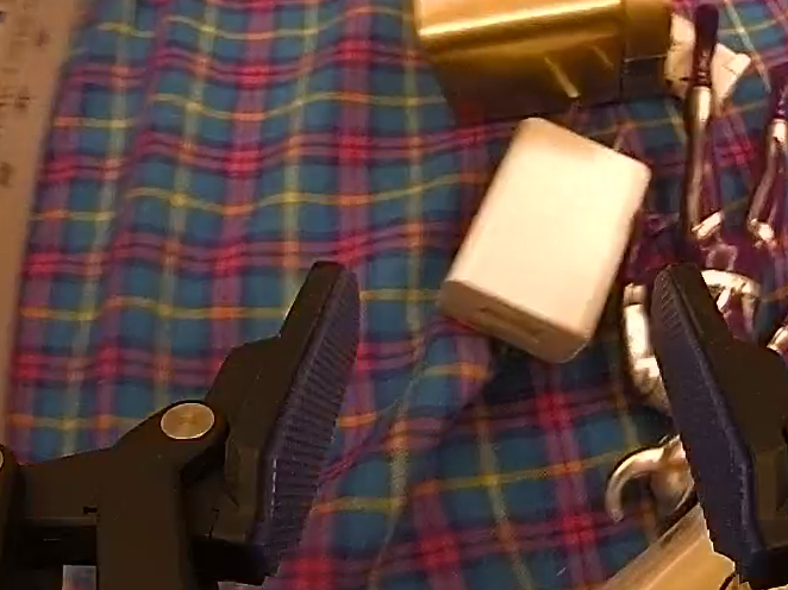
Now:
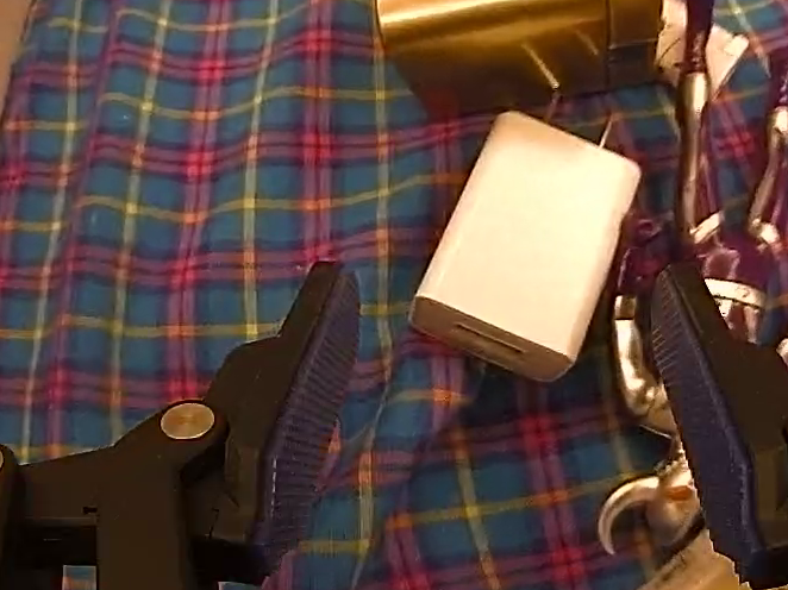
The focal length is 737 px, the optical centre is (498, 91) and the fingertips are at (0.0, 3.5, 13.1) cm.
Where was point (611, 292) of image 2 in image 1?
[621, 281]
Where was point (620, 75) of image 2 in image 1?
[633, 87]
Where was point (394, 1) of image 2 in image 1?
[430, 17]
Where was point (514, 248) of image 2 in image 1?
[534, 240]
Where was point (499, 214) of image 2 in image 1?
[521, 210]
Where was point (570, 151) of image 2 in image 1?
[587, 154]
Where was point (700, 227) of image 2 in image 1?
[703, 224]
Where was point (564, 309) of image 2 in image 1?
[580, 295]
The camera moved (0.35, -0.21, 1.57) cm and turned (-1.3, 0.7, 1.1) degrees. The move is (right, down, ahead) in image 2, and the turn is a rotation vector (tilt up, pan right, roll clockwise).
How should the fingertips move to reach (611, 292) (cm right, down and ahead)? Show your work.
Same point in image 1: (621, 281)
Lens distortion: small
With the camera's turn undone = (621, 281) rotated by (1.3, -0.7, -1.1) degrees = (615, 261)
Shift in y = 261 − 292 = -31 px
Pixels from centre = 261 − 91 = 170 px
Depth = (focal length × move down − pixels from centre × move ahead) / shift = (737 × (-0.21) − 170 × 1.57) / (-31) = (-154.77 − 266.9) / (-31) = -421.67 / (-31) = 13.6 cm
Right of the camera = (x − centre x) × depth / focal length = (611 − 498) × 13.6 / 737 = 2.1 cm
Down from the camera = (y − centre y) × depth / focal length = (292 − 91) × 13.6 / 737 = 3.7 cm
Offset = (right, down, depth) − fingertips = (2.1, 3.7, 13.6) − (0.0, 3.5, 13.1) = (2.1, 0.2, 0.5) cm
Is that point where the fingertips would close? maybe
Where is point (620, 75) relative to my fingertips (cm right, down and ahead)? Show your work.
Same point in image 1: (633, 87)
Lens distortion: small
With the camera's turn undone = (633, 87) rotated by (1.3, -0.7, -1.1) degrees = (624, 68)
Shift in y = 68 − 75 = -7 px, too small to triangulate
Estimated depth ≈ 15.6 cm
Right of the camera = (x − centre x) × depth / focal length = (620 − 498) × 15.6 / 737 = 2.6 cm
Down from the camera = (y − centre y) × depth / focal length = (75 − 91) × 15.6 / 737 = -0.3 cm
Offset = (right, down, depth) − fingertips = (2.6, -0.3, 15.6) − (0.0, 3.5, 13.1) = (2.6, -3.8, 2.5) cm
Is that point where the fingertips would close? no
